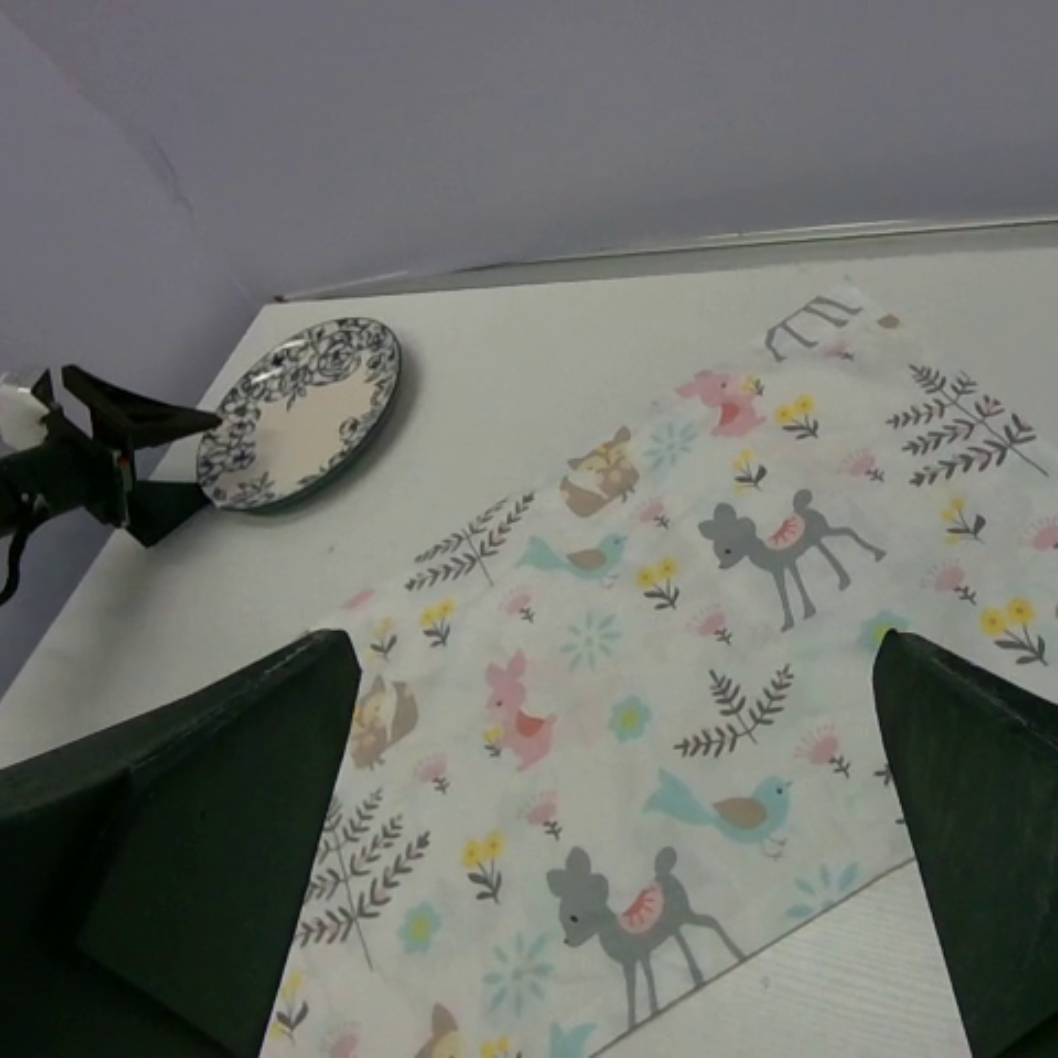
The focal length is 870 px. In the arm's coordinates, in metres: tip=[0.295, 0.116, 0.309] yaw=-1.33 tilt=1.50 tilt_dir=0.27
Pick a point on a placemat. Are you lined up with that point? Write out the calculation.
Placemat: pixel (750, 598)
Where the gripper would land if lowered vertically: (882, 961)
Offset right in the image ~ -0.040 m
Offset up in the image ~ 0.193 m
Image right, in the arm's axes = (cos(yaw), sin(yaw)) = (cos(-1.33), sin(-1.33)) = (0.238, -0.971)
Image up, in the arm's axes = (-sin(yaw), cos(yaw)) = (0.971, 0.238)
Move = offset right * image right + offset up * image up = -0.040 * (0.238, -0.971) + 0.193 * (0.971, 0.238) = (0.178, 0.085) m
Goal = tip + move = (0.295, 0.116) + (0.178, 0.085) = (0.473, 0.201) m
Distance to move = sqrt(0.178**2 + 0.085**2) = 0.197 m
Lined up (within 0.02 m)? 0.197 >= 0.02, so no
